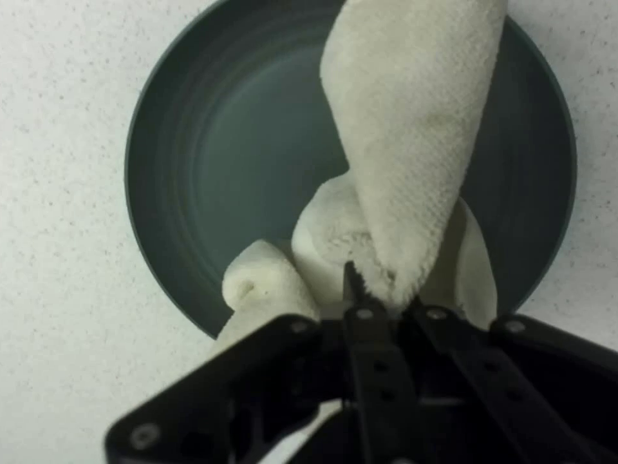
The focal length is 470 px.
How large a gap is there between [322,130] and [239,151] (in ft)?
0.173

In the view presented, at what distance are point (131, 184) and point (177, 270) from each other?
0.220 ft

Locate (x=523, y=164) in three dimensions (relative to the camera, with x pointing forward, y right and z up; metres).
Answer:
(0.275, 0.121, 0.039)

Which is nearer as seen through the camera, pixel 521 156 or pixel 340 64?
pixel 340 64

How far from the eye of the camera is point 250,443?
10.4cm

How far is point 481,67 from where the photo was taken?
0.154 metres

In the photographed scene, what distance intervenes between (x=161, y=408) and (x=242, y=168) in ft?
0.720

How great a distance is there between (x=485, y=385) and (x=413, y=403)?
0.052 ft

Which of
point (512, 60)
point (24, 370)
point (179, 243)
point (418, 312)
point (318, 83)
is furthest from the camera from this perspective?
point (24, 370)

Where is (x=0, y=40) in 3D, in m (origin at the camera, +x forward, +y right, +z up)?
(0.273, -0.184, 0.114)

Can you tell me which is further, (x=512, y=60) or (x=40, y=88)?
(x=40, y=88)

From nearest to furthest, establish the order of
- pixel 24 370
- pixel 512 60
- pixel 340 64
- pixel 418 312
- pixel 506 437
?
1. pixel 506 437
2. pixel 418 312
3. pixel 340 64
4. pixel 512 60
5. pixel 24 370

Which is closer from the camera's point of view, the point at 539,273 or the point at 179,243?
the point at 539,273

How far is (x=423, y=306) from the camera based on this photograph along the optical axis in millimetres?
134

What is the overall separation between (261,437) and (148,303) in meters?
0.266

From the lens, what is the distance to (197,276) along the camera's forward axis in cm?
31.9

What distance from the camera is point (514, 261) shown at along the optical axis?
29.2cm

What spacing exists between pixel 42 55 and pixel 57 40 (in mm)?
14

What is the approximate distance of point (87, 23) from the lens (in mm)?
266

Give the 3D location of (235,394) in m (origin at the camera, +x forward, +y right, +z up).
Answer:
(0.096, -0.015, -0.033)

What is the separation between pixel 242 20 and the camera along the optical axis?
246mm

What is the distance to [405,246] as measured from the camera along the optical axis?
14.2 cm

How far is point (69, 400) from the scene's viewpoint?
40.3 cm
